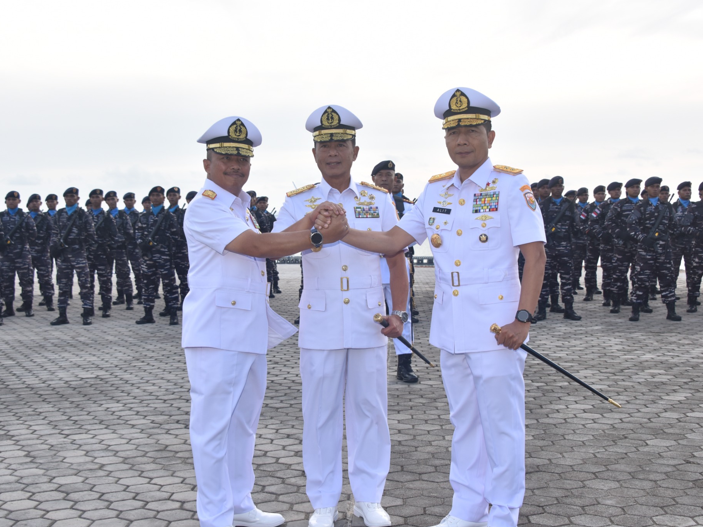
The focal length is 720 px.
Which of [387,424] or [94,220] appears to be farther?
[94,220]

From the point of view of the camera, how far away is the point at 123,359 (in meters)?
9.38

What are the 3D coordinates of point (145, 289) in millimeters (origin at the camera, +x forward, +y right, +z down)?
(13203, -3789, 481)

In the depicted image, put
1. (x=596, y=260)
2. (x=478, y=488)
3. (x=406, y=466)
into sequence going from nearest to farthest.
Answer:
(x=478, y=488) < (x=406, y=466) < (x=596, y=260)

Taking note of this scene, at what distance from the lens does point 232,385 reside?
3667mm

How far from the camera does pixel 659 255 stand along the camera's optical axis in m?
12.4

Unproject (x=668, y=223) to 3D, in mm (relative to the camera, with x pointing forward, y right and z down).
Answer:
(12581, 5478, -695)

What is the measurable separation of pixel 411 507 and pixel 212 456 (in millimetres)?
1215

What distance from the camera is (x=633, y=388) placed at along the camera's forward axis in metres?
7.16

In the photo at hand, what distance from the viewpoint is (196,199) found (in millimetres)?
3751

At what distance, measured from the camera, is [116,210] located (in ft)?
50.6

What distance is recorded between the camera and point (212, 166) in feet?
12.6

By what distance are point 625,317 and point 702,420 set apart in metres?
7.47

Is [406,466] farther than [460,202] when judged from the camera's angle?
Yes

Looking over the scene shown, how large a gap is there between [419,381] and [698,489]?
12.0 ft

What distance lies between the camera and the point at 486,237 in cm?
363

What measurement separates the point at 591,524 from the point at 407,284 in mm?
1578

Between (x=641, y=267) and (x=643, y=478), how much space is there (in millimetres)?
8728

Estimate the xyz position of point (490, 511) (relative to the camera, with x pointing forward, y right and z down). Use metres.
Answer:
(3.56, 0.69, 1.23)

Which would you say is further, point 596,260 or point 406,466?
point 596,260

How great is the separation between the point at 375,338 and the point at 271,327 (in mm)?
584

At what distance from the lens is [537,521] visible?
12.5ft

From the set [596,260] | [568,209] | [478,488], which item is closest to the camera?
[478,488]
